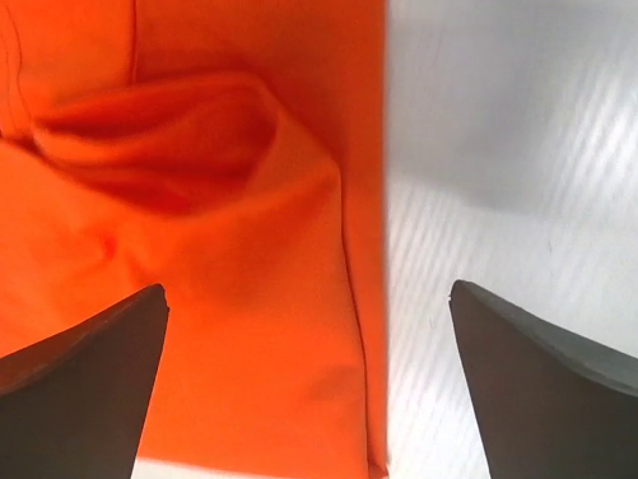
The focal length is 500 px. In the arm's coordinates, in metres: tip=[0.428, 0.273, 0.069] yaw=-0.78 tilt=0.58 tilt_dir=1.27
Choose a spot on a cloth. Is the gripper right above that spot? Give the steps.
Cloth: at (141, 103)
Going straight down, the gripper lands at: (347, 233)
Error right in the picture ≈ -0.077 m
Error up in the picture ≈ 0.049 m
Picture right, in the arm's axes = (cos(yaw), sin(yaw)) = (cos(-0.78), sin(-0.78)) = (0.711, -0.703)
Picture up, in the arm's axes = (-sin(yaw), cos(yaw)) = (0.703, 0.711)
Move = error right × picture right + error up × picture up = -0.077 × (0.711, -0.703) + 0.049 × (0.703, 0.711) = (-0.020, 0.089) m
Goal = tip + move = (0.428, 0.273) + (-0.020, 0.089) = (0.408, 0.362) m
Length of the move = √((-0.020)² + 0.089²) = 0.091 m
Lined up (within 0.02 m)? 0.091 ≥ 0.02, so no
